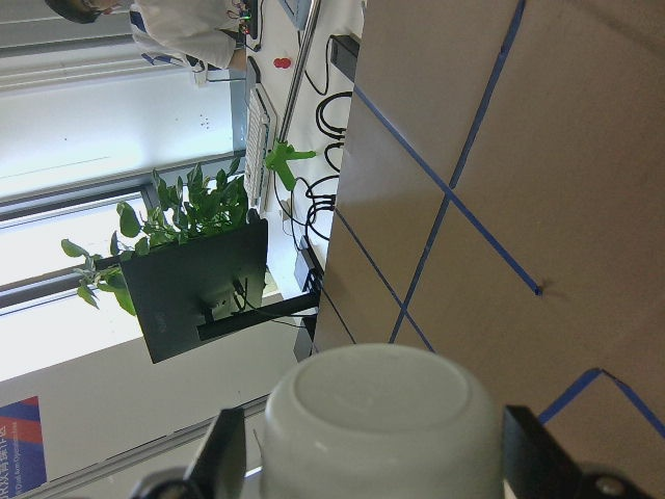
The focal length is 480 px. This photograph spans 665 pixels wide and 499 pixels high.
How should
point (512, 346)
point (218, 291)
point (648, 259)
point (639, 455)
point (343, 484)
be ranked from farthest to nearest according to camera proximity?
point (218, 291) → point (512, 346) → point (639, 455) → point (648, 259) → point (343, 484)

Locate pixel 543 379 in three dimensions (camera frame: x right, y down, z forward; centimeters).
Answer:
(22.0, 13.7, 50.9)

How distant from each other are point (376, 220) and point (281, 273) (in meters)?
0.849

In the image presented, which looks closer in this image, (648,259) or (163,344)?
(648,259)

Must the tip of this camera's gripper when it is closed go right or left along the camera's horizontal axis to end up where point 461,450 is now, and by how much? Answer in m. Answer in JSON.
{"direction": "right", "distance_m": 0.018}

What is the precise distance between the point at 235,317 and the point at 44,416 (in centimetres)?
173.9

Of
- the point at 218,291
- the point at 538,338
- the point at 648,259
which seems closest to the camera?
the point at 648,259

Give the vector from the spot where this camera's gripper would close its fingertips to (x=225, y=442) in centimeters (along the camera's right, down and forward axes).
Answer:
(-4.0, -0.7, -3.2)

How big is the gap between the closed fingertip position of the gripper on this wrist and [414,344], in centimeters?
60.0

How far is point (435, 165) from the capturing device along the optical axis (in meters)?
0.575

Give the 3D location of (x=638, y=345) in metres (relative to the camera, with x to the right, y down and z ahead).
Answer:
(0.250, 0.079, 0.396)

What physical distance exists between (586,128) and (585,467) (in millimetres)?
335

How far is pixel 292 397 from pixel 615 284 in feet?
1.210

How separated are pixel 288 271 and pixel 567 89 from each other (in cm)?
114.5

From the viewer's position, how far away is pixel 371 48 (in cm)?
62.9

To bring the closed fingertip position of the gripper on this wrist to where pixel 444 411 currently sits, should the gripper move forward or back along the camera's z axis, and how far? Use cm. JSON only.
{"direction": "back", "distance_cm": 4.3}

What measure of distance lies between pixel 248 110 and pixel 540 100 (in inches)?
42.52

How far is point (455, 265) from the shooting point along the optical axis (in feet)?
1.949

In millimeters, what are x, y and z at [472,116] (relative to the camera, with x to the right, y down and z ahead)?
(142, -137, 498)

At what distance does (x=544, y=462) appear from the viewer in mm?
116

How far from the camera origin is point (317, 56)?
920 mm

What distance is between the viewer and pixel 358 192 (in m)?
0.771

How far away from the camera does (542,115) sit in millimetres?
420

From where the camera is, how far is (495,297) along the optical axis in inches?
21.40

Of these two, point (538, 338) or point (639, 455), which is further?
point (538, 338)

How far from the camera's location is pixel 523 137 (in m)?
0.445

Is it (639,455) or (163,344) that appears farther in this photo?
(163,344)
